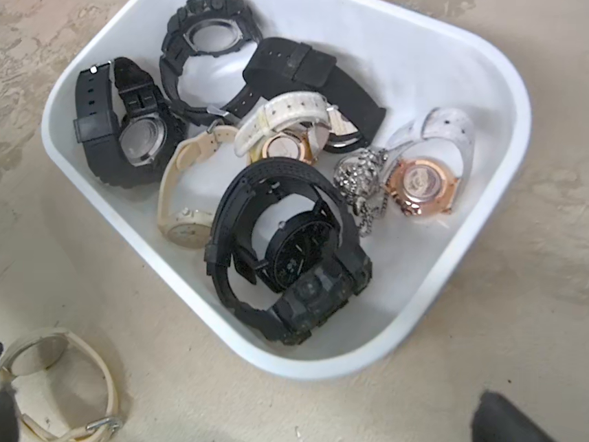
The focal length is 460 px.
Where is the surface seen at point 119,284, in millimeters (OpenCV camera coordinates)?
(-111, 36, 287)

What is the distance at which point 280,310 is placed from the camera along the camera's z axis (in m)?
0.204

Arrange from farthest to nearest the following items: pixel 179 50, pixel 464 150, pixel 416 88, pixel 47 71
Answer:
pixel 47 71, pixel 179 50, pixel 416 88, pixel 464 150

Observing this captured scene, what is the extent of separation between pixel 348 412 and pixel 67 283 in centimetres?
19.1

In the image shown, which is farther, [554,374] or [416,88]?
[416,88]

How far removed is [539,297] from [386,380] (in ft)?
0.256

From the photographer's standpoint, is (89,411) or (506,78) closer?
(506,78)

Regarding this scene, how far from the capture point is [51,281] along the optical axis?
11.82 inches

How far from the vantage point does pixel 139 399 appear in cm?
25.7

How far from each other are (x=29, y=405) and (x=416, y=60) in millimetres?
284

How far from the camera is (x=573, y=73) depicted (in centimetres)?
26.8

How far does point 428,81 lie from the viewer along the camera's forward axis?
0.248 metres

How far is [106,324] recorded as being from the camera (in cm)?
27.9

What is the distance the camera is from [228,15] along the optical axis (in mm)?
292

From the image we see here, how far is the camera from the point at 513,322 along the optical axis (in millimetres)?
229

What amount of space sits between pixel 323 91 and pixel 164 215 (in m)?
0.114

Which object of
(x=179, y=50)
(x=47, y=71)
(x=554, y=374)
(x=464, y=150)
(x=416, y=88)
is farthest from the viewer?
(x=47, y=71)

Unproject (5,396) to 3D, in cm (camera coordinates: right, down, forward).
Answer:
(-5.8, 3.3, 9.1)

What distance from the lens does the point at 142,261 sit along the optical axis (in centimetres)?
28.9

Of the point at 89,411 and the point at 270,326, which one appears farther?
the point at 89,411

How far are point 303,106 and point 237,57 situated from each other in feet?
0.400

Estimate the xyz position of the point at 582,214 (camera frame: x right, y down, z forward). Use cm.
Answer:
(13.6, -0.5, 24.0)

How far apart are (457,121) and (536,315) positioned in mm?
96
